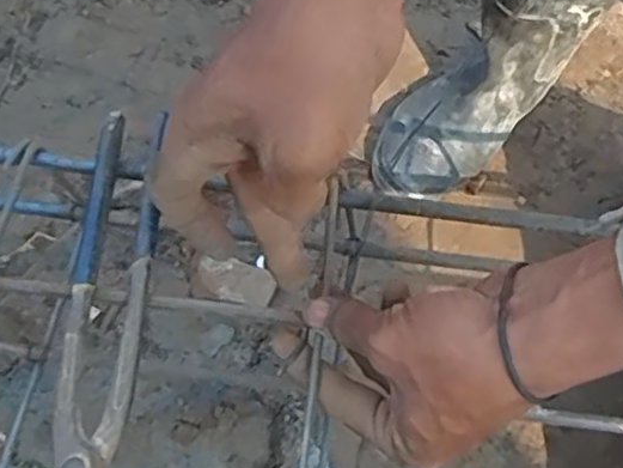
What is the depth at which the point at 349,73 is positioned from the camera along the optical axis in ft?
0.905

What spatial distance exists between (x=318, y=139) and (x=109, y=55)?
2.076 ft

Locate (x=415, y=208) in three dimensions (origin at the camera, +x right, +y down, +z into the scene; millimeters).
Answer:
(60, -15, 421)

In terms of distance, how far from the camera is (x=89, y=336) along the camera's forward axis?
381 millimetres

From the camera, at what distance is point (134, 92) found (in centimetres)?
82.7

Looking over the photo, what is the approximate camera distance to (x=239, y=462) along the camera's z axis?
2.120 ft

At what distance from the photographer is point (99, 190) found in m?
0.410

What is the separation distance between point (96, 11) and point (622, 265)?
0.749 m

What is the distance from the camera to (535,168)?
782mm

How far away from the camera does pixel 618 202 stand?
74.1 centimetres

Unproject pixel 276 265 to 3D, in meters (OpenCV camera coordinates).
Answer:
(-0.017, 0.015, 0.371)

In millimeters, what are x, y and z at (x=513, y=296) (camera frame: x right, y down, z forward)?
(84, 26, 304)

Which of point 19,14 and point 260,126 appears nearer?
point 260,126

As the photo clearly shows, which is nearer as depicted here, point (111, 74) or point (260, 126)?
point (260, 126)

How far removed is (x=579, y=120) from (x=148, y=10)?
51.0cm

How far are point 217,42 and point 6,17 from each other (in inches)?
9.59

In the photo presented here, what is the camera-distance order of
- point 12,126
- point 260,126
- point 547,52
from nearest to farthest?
1. point 260,126
2. point 547,52
3. point 12,126

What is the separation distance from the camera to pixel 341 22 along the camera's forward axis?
0.882ft

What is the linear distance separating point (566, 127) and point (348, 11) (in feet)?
1.963

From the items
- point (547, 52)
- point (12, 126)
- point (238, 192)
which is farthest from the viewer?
point (12, 126)

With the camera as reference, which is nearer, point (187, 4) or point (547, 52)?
point (547, 52)

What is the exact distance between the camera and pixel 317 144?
27.3 cm

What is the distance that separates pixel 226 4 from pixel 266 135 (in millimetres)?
648
